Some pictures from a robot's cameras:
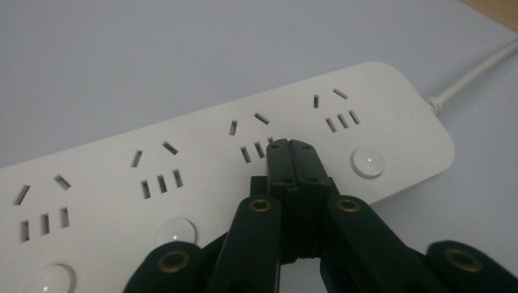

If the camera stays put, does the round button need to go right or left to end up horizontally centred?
left
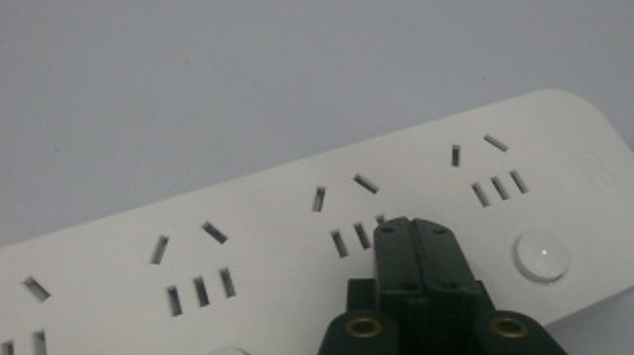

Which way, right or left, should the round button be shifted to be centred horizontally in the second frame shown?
left
